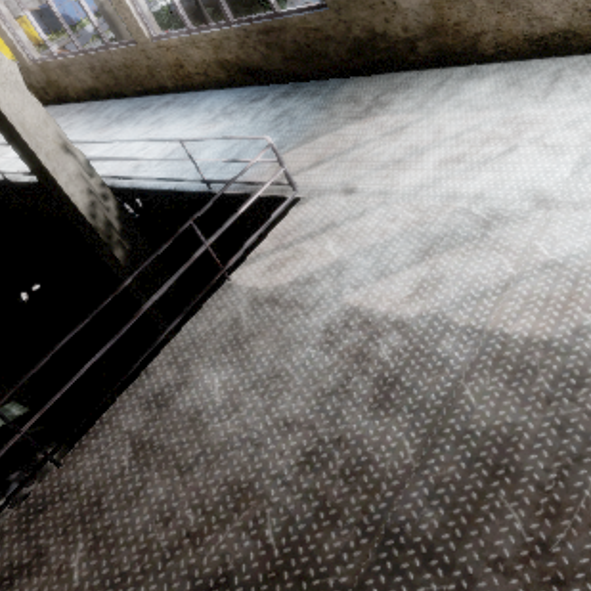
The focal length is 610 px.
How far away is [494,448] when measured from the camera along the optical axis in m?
3.16

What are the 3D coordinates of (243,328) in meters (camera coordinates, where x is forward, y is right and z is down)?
(4.86, -0.36, 0.23)

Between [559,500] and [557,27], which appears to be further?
[557,27]

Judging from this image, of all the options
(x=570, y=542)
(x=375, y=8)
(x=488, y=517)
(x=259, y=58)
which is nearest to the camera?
(x=570, y=542)

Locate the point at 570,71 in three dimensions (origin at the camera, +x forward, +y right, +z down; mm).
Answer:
(5557, 2730, -2216)

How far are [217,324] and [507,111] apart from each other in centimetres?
332

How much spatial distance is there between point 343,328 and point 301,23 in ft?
16.4

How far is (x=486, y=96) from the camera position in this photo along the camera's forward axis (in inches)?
232

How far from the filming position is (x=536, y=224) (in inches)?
166

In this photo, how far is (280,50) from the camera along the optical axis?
8.22m

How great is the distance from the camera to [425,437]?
3407mm

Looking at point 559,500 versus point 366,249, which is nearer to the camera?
point 559,500

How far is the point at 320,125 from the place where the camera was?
278 inches

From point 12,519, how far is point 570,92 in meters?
5.56

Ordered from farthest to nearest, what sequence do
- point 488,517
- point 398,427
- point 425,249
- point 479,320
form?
point 425,249 > point 479,320 > point 398,427 > point 488,517

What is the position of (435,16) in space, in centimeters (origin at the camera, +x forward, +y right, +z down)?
(640, 156, -311)

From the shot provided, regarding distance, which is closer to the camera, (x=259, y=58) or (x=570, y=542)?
(x=570, y=542)

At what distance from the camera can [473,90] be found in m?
6.11

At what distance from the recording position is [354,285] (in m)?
4.63

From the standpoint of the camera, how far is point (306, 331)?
14.7ft

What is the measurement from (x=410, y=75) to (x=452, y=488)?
17.7ft

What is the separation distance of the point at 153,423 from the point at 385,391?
170cm

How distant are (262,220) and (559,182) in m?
7.80
